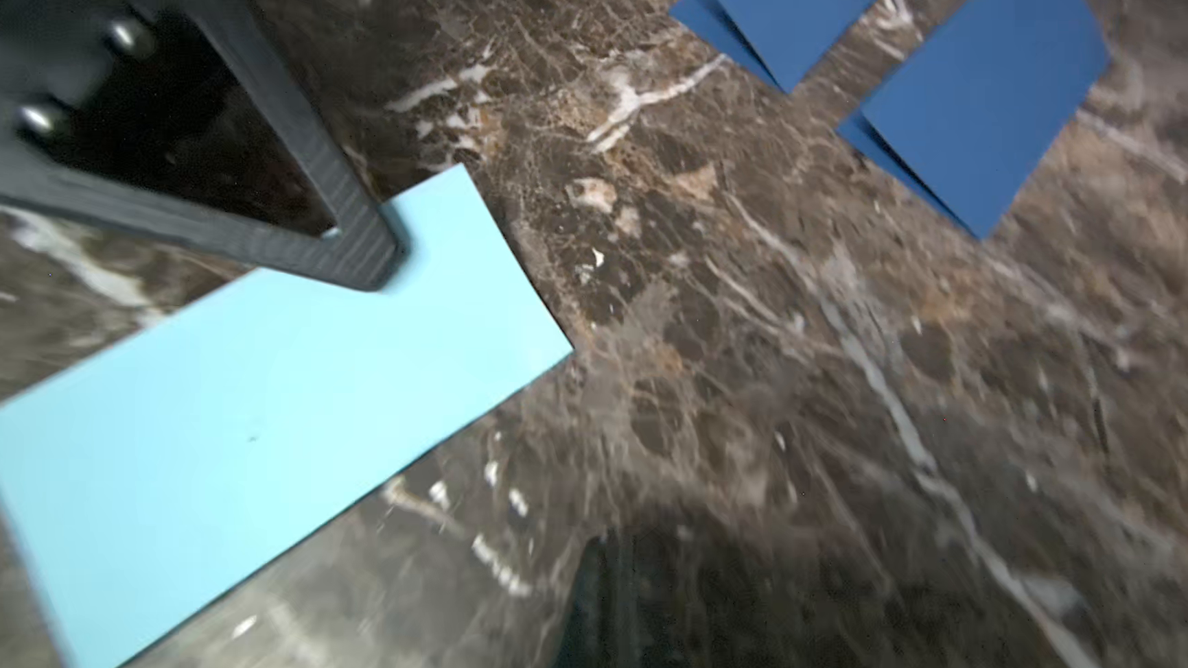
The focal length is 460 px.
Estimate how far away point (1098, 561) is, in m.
0.120
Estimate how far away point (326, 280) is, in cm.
11.1
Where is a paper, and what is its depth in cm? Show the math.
Location: (181, 456)
Edges: (195, 303), (326, 520)
Size in pixels = sqrt((326 - 195)^2 + (520 - 303)^2) = 253 px
Actual size: about 6.0 cm
Distance = focal length * actual size / size in pixels = 460 * 6.0 / 253 = 10.9 cm
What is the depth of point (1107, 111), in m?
0.189
